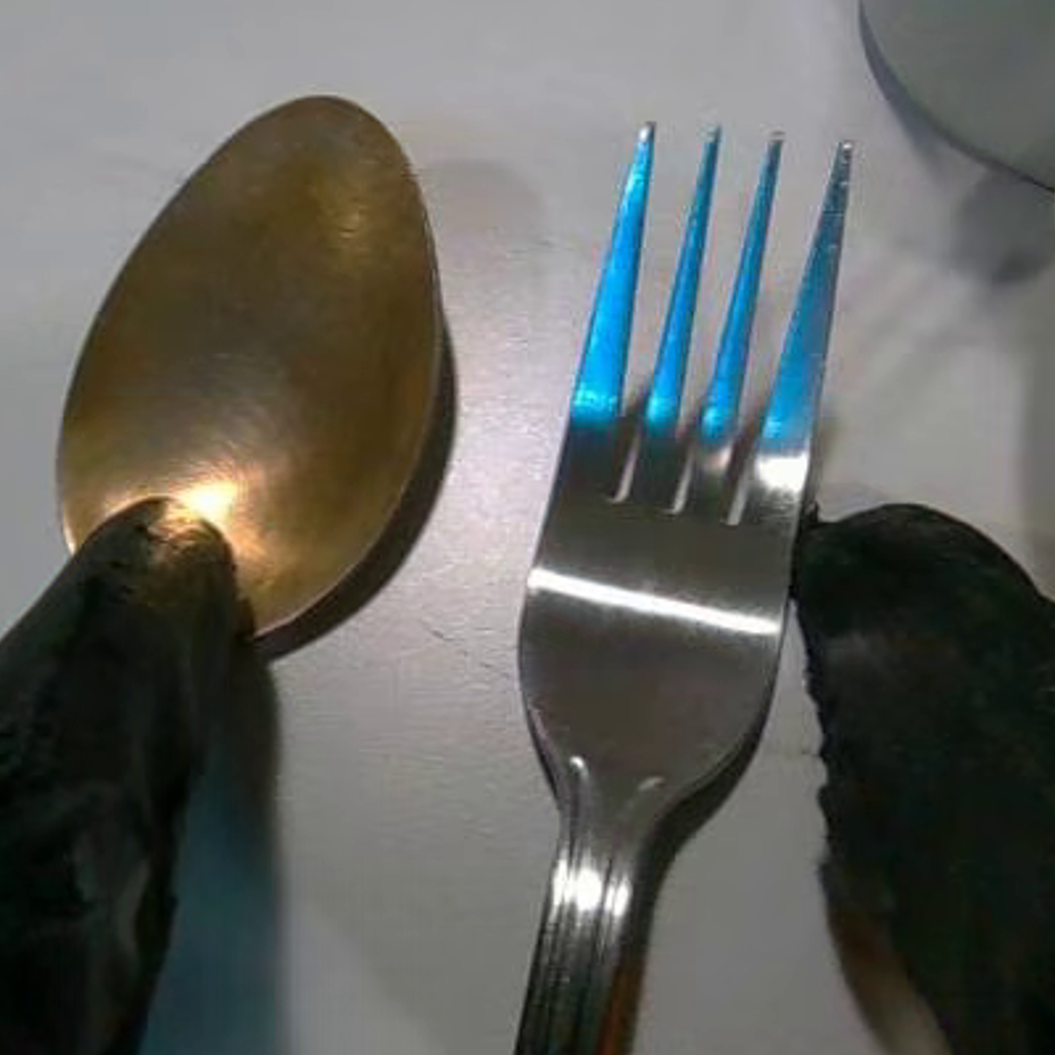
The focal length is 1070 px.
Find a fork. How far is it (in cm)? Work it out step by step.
Pixel: (658, 586)
Edges: (526, 603), (778, 643)
Size in pixels = sqrt((778 - 526)**2 + (643 - 603)**2) = 255 px
True size ~ 2.2 cm
Distance = focal length * true size / size in pixels = 1070 * 2.2 / 255 = 9.2 cm
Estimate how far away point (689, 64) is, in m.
0.135
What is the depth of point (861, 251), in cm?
12.2
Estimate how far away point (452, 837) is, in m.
0.098
